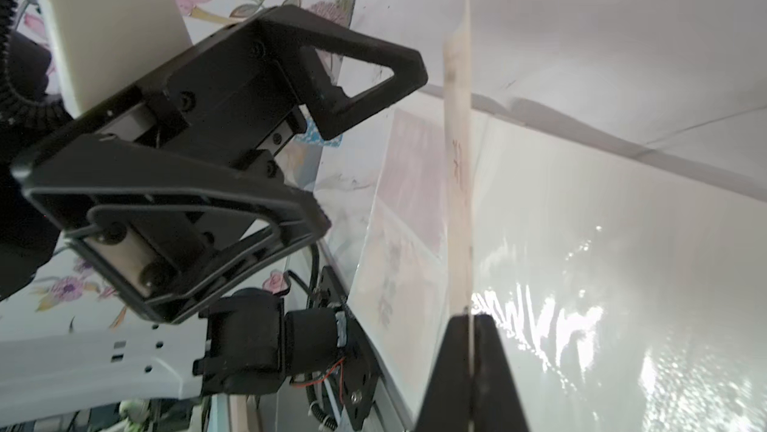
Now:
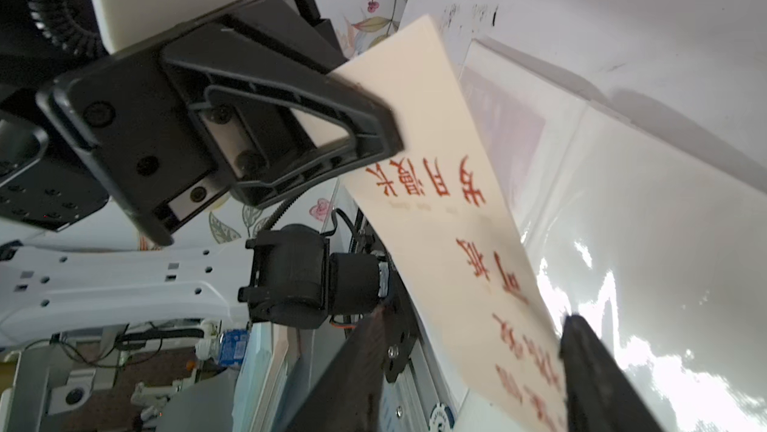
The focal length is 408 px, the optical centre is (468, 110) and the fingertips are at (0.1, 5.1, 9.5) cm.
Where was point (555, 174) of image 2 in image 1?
[473, 182]
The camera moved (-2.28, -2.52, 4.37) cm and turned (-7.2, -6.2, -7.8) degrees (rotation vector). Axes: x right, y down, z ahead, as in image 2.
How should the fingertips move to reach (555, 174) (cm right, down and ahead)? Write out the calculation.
Match in image 1: (473, 182)
Lens distortion: small
Corrected for the turn = (473, 182) rotated by (7.2, 6.2, 7.8) degrees = (511, 133)
Disparity in x = 511 - 555 = -44 px
Pixels from centre = 511 - 468 = 43 px
Depth = (focal length · move right - pixels from centre · move ahead) / disparity = (408 · (-2.28) - 43 · 4.37) / (-44) = (-930.24 - 187.91) / (-44) = -1118.15 / (-44) = 25.4 cm
Right of the camera ≈ 5.4 cm
Down from the camera ≈ 3.7 cm
From the fingertips = (right, down, depth) - fingertips = (5.4, 3.7, 25.4) - (0.1, 5.1, 9.5) = (5.3, -1.4, 15.9) cm
Between the fingers? no
